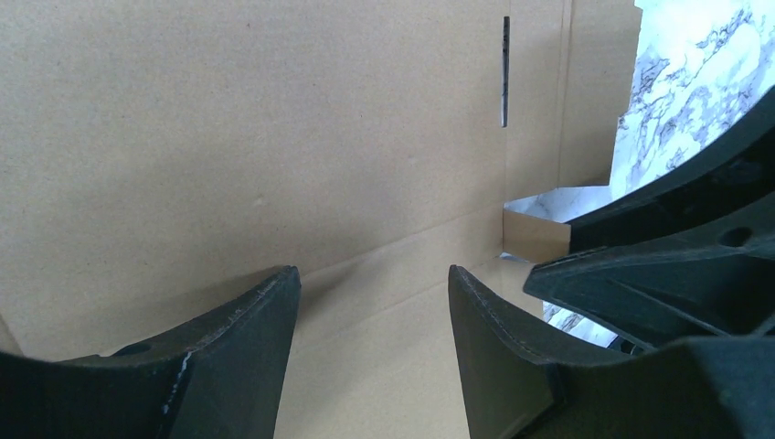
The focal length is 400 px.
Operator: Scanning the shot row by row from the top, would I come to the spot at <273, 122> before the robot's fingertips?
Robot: Yes.
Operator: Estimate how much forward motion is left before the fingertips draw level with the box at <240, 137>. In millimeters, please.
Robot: Estimated 24 mm.
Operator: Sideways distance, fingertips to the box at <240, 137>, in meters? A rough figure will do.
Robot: Should be 0.04 m to the left.
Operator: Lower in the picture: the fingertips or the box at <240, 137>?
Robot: In the picture, the fingertips appear lower than the box at <240, 137>.
